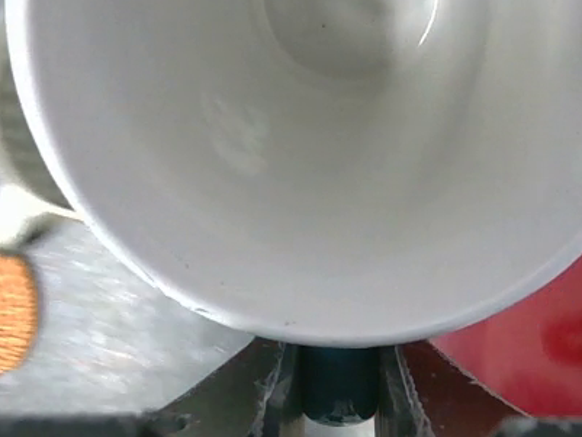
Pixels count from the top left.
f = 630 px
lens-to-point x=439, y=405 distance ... 7.8 cm
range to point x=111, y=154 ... 9.6 cm
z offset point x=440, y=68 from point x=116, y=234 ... 4.2 cm
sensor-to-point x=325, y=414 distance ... 11.9 cm
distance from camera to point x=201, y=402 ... 8.3 cm
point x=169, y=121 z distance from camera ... 10.9 cm
